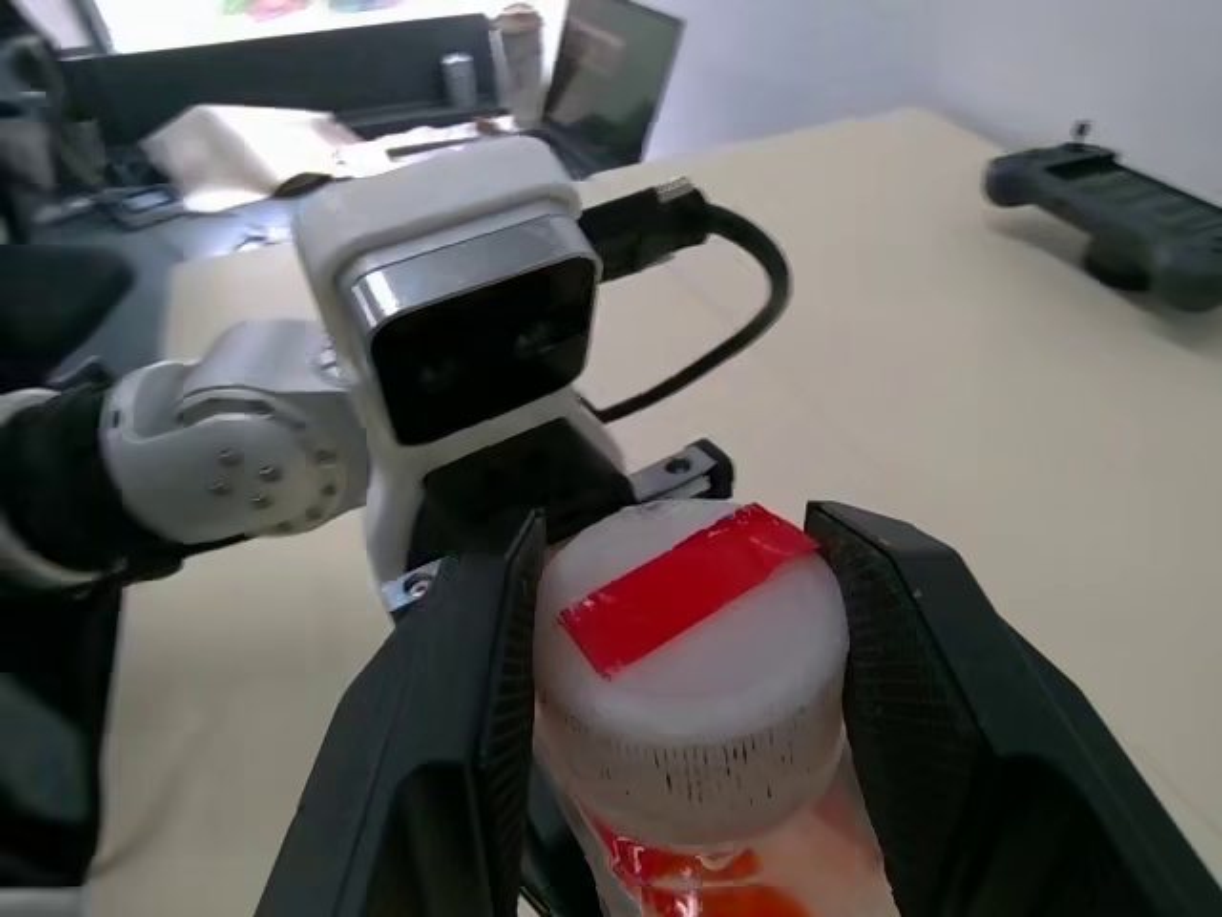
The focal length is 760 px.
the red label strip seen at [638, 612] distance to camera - 8.7 centimetres.
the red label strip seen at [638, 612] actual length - 3.1 centimetres.
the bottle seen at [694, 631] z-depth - 8.6 centimetres.
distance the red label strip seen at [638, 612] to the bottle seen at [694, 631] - 0.7 centimetres.
